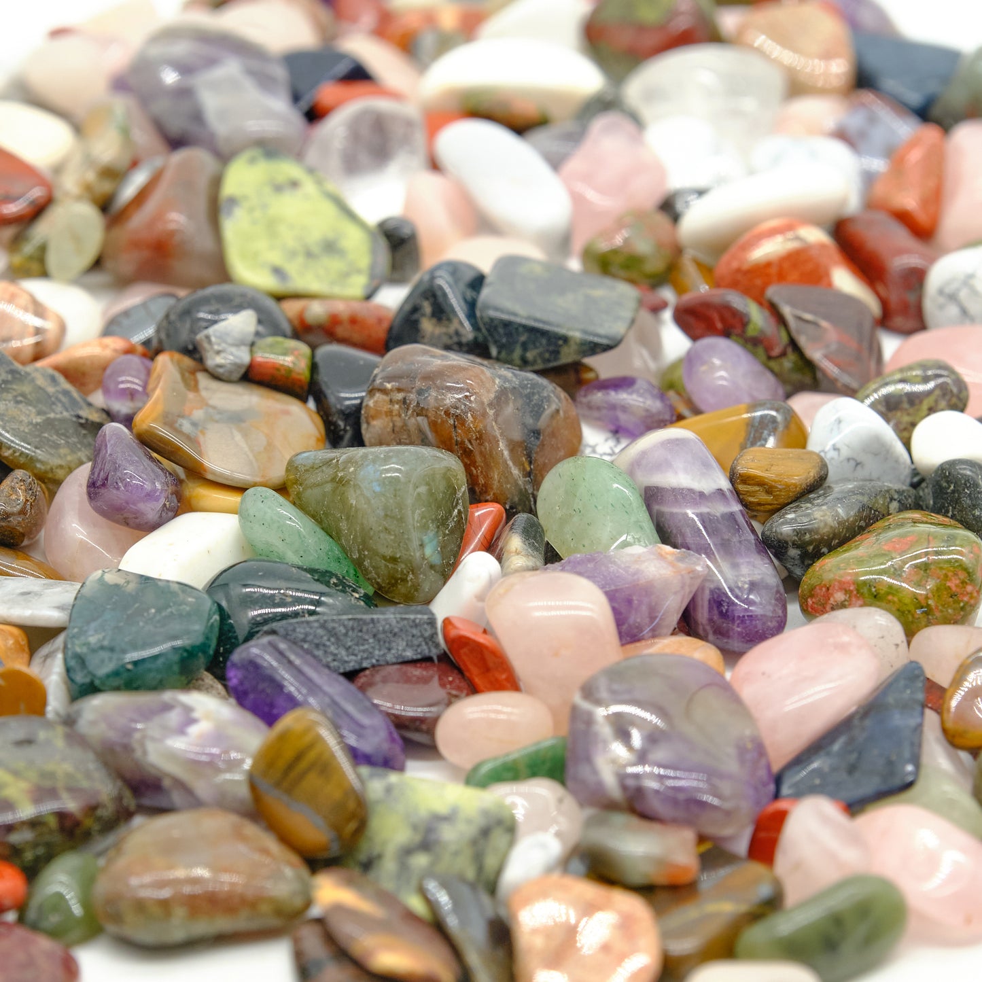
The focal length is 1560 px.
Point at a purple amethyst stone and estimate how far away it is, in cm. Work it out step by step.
Location: (668, 745)
Edge pixels: (573, 704), (772, 792)
Size in pixels = √((772 - 573)² + (792 - 704)²) = 218 px
Actual size ≈ 2.1 cm
Distance = focal length × actual size / size in pixels = 1560 × 2.1 / 218 = 15.0 cm
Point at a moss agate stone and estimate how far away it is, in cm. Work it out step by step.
Location: (474, 419)
Edge pixels: (372, 380), (573, 454)
Size in pixels = √((573 - 372)² + (454 - 380)²) = 214 px
Actual size ≈ 2.5 cm
Distance = focal length × actual size / size in pixels = 1560 × 2.5 / 214 = 18.2 cm
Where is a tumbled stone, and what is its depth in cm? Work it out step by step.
Location: (198, 881)
Edge pixels: (94, 889), (308, 873)
Size in pixels = √((308 - 94)² + (889 - 873)²) = 215 px
Actual size ≈ 1.9 cm
Distance = focal length × actual size / size in pixels = 1560 × 1.9 / 215 = 13.8 cm
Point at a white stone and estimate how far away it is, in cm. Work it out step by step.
Location: (513, 75)
Edge pixels: (424, 75), (603, 77)
Size in pixels = √((603 - 424)² + (77 - 75)²) = 179 px
Actual size ≈ 3.1 cm
Distance = focal length × actual size / size in pixels = 1560 × 3.1 / 179 = 27.0 cm
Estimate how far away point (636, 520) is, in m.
0.176
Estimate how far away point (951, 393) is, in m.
0.196
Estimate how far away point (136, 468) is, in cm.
17.5
